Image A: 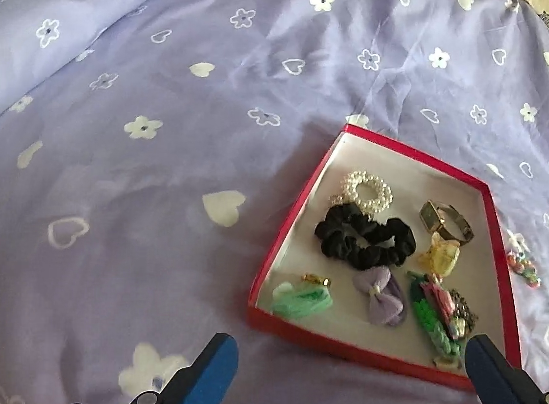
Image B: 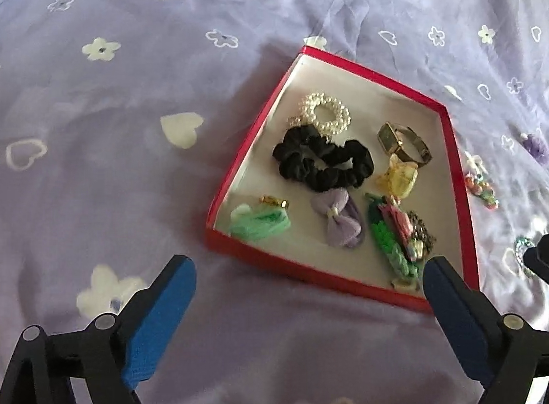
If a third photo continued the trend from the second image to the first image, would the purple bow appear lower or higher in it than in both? Lower
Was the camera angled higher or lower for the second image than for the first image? Lower
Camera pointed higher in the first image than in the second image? Yes
